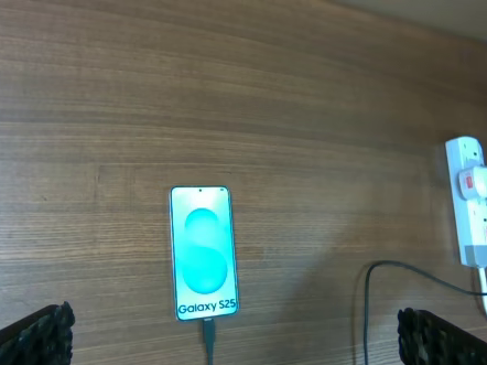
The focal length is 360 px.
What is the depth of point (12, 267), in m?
0.33
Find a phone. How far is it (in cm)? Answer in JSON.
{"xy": [205, 292], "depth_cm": 38.8}
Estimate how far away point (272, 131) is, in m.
0.47
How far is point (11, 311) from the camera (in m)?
0.33
